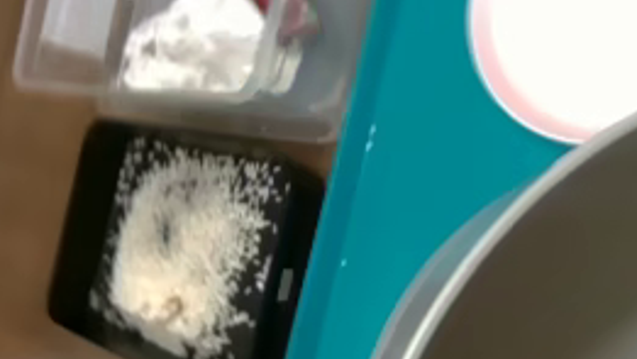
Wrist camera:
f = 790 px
the spot at <369, 199> / the spot at <430, 111> distance (cm) ... 7.2
closest to lens, the spot at <374, 186> or the spot at <543, 72> ... spot at <543, 72>
the spot at <230, 328> distance from lens (cm) ... 60.7
distance camera to the spot at <316, 296> (cm) ... 54.7
lens-to-spot at <430, 111> distance (cm) ... 52.4
the spot at <369, 199> depth value (cm) ... 54.3
the spot at <503, 57> observed depth (cm) ... 48.0
